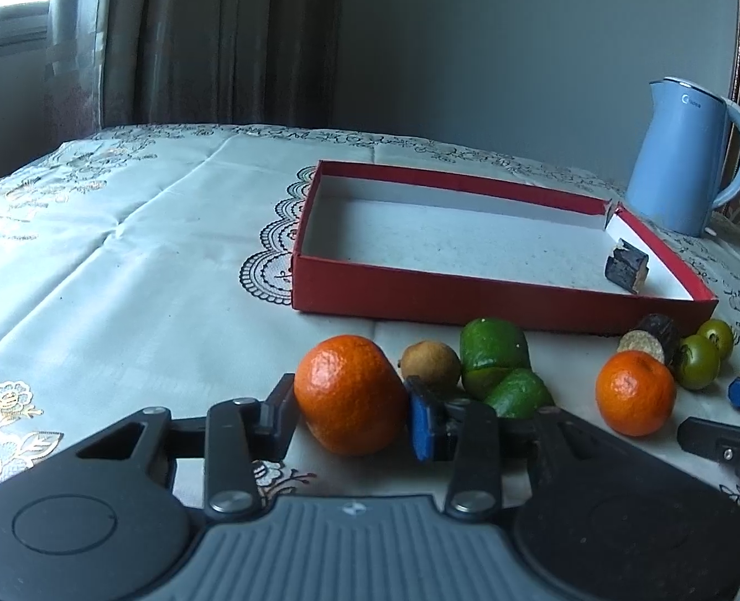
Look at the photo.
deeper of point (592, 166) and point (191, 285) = point (592, 166)
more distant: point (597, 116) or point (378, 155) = point (597, 116)
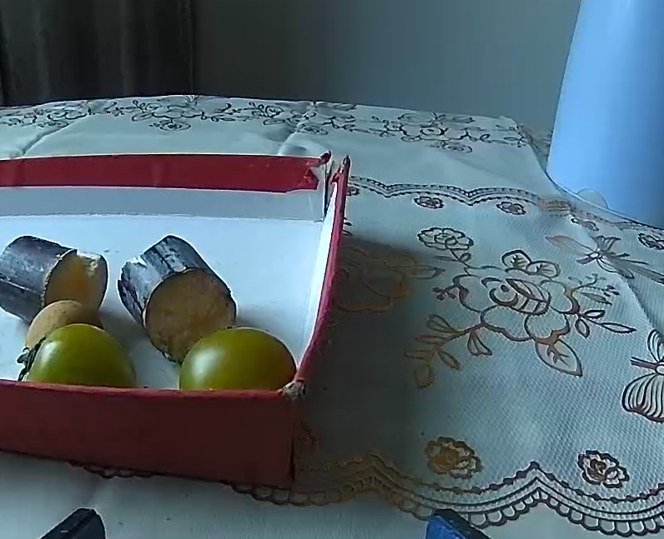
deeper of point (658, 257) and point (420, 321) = point (658, 257)
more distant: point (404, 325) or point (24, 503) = point (404, 325)
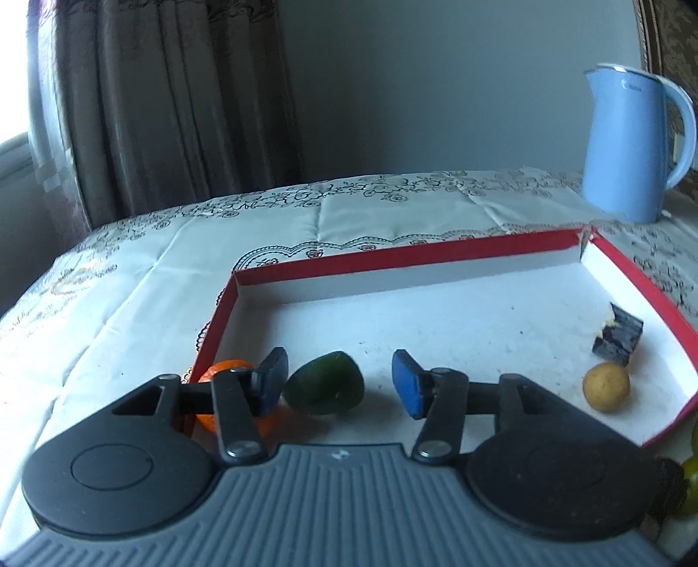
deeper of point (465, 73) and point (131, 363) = point (465, 73)
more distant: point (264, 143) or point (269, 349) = point (264, 143)
